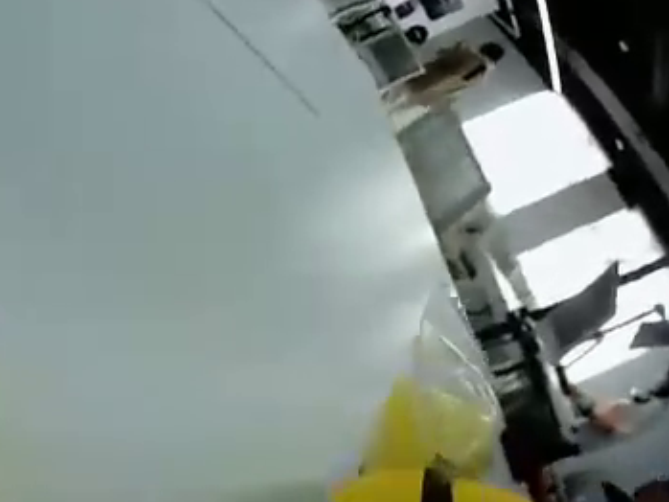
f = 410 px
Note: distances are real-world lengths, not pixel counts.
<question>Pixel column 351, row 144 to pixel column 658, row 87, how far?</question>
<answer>3.55 m</answer>
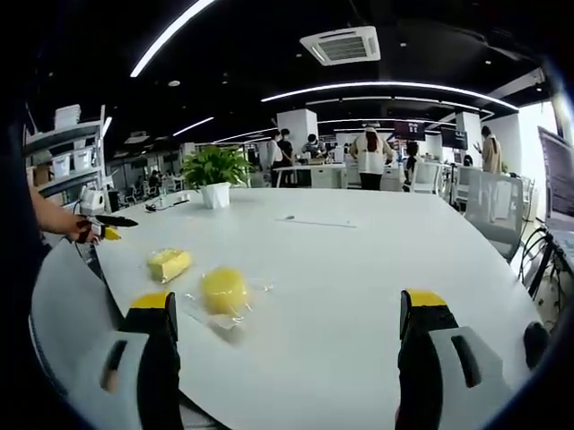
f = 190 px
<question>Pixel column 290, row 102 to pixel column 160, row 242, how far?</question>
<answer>5.21 m</answer>
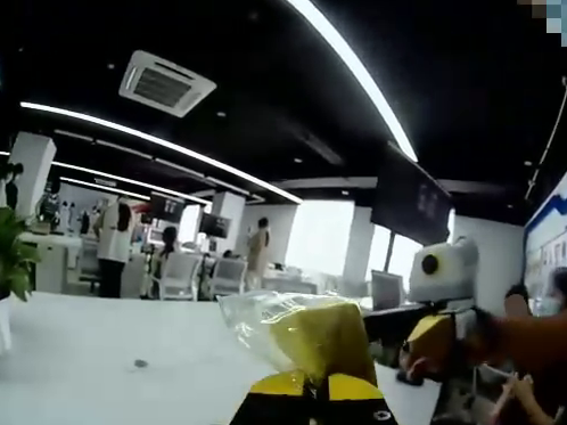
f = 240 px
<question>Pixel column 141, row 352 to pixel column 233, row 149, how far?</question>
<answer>3.97 m</answer>
